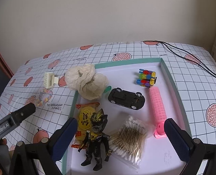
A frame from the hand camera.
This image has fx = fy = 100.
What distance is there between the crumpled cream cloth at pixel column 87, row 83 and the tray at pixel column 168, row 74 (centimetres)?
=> 19.4 centimetres
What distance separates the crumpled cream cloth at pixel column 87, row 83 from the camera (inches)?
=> 9.3 inches
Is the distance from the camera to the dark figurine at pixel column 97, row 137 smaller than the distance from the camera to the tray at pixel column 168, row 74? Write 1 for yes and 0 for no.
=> 1
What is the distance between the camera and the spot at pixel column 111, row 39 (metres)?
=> 0.457 metres
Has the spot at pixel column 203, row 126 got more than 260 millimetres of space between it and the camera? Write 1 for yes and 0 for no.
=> 0
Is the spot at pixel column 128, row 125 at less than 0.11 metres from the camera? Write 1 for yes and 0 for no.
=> 0
